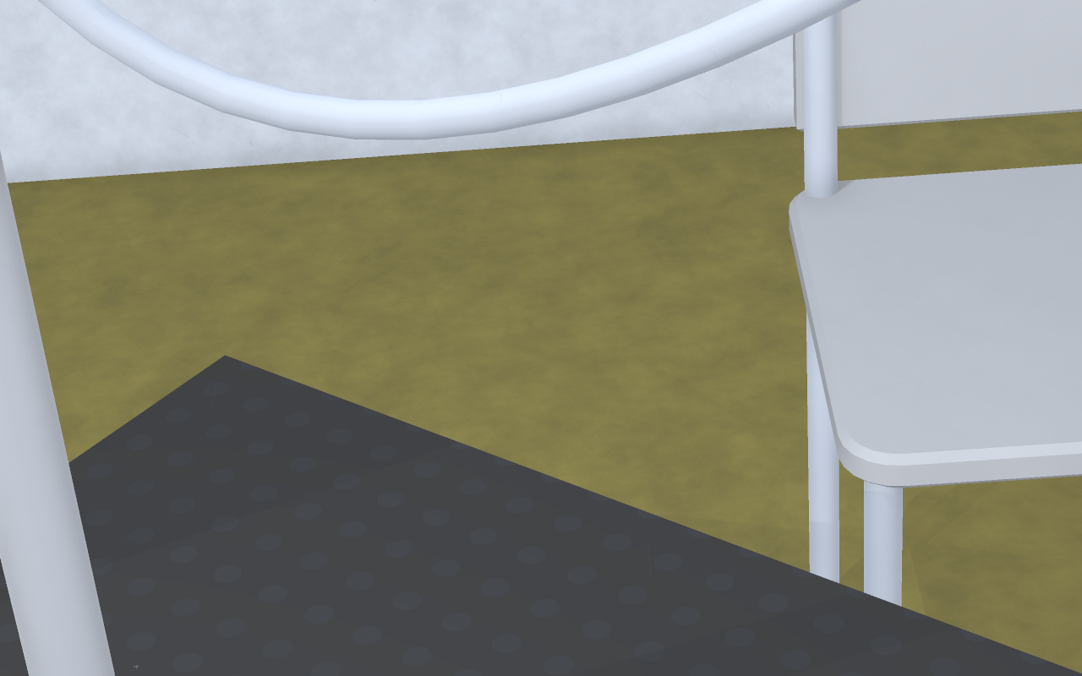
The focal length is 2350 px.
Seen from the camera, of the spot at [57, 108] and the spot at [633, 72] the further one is the spot at [57, 108].
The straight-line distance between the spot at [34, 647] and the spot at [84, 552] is 3.7 centimeters.
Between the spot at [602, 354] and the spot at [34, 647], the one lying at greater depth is the spot at [602, 354].
